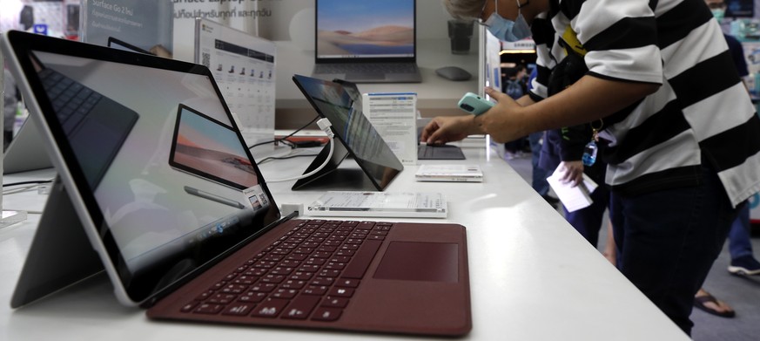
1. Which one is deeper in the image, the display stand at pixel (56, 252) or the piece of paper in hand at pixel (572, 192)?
Comparing the display stand at pixel (56, 252) and the piece of paper in hand at pixel (572, 192), the more distant object is the piece of paper in hand.
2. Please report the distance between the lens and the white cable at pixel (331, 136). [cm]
In this image, the depth of the white cable at pixel (331, 136) is roughly 78.5 cm.
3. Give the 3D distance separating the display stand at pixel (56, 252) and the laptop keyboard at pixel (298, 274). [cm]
The direct distance between the display stand at pixel (56, 252) and the laptop keyboard at pixel (298, 274) works out to 17.5 cm.
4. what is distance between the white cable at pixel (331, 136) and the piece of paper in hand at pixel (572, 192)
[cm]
The white cable at pixel (331, 136) and the piece of paper in hand at pixel (572, 192) sit about 62.9 cm from each other.
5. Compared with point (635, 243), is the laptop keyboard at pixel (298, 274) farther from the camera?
No
